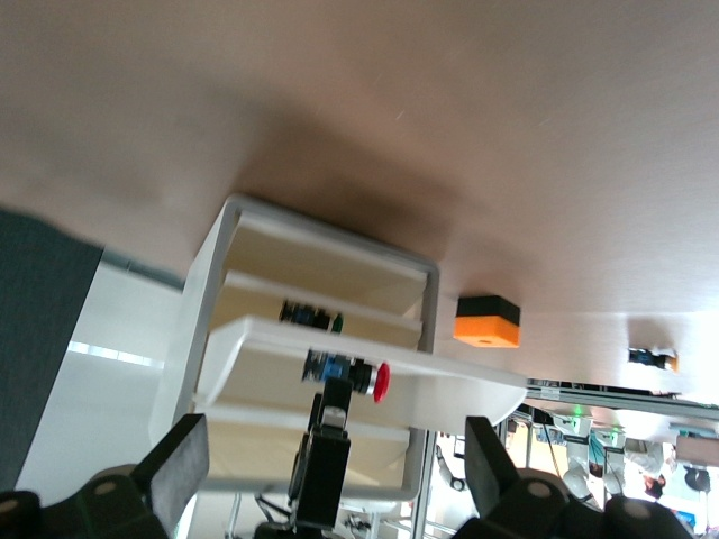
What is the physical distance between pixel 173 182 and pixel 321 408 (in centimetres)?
29.7

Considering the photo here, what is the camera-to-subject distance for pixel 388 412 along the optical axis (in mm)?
523

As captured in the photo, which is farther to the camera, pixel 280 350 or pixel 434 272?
pixel 434 272

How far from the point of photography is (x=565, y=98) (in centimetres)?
26.6

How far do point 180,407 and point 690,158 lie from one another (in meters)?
0.457

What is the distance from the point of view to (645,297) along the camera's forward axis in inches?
21.88

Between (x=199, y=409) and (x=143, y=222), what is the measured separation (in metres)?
0.332

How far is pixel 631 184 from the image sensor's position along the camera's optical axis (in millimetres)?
336

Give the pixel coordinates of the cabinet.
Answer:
(302, 371)

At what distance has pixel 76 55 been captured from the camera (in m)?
0.306

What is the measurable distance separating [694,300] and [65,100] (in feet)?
2.328

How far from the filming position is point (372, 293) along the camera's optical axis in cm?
57.3

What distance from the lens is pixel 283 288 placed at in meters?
0.474

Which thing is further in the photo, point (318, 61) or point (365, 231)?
point (365, 231)

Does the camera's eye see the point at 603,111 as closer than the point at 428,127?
Yes

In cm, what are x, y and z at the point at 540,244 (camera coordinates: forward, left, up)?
(46.4, -19.0, 3.2)

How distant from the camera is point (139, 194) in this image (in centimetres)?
52.4

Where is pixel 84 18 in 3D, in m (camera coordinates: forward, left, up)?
(0.272, 0.175, 0.161)
